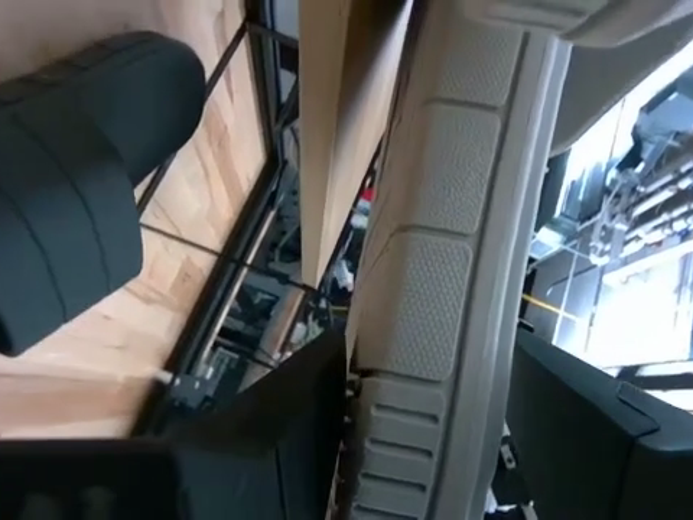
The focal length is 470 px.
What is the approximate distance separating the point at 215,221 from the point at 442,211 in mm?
502

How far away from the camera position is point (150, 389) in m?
0.559

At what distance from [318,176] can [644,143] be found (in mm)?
4290

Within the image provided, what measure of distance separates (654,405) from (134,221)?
218 mm

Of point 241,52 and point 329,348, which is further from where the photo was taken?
point 241,52

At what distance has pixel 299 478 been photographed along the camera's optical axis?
65mm

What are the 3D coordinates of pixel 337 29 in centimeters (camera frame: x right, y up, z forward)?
(-0.2, 5.3, 10.7)

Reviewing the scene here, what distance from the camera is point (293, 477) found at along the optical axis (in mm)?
62

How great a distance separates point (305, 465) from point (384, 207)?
0.046 metres

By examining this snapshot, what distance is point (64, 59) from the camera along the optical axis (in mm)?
232

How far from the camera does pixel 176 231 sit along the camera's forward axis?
454mm

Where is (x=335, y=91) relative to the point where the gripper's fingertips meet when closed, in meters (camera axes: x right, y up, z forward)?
(-0.020, 0.066, 0.019)

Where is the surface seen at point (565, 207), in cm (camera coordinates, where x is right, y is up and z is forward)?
(205.2, 49.4, 425.6)

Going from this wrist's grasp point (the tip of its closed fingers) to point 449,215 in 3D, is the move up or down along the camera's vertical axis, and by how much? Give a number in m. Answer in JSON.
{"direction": "up", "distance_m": 0.028}

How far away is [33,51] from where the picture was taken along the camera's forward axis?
0.215 metres

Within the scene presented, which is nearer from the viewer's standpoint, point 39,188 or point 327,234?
point 39,188

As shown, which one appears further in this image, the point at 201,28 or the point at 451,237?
the point at 201,28

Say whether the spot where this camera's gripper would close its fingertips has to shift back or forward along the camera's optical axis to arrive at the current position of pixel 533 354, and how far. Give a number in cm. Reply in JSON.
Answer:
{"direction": "back", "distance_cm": 2.4}

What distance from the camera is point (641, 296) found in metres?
3.245

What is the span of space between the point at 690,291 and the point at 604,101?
3419 millimetres

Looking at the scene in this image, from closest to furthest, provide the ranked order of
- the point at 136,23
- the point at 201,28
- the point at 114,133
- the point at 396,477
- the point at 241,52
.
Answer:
the point at 396,477 → the point at 114,133 → the point at 136,23 → the point at 201,28 → the point at 241,52

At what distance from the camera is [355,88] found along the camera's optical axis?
0.487 ft

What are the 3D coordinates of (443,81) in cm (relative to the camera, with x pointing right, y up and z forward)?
(1.7, 3.1, 8.2)

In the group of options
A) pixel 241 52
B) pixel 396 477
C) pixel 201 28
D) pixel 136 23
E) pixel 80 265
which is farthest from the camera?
pixel 241 52

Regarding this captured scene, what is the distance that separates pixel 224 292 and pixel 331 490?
0.579m

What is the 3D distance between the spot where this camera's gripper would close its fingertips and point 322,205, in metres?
0.106

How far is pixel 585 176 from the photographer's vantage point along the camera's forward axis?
13.695 ft
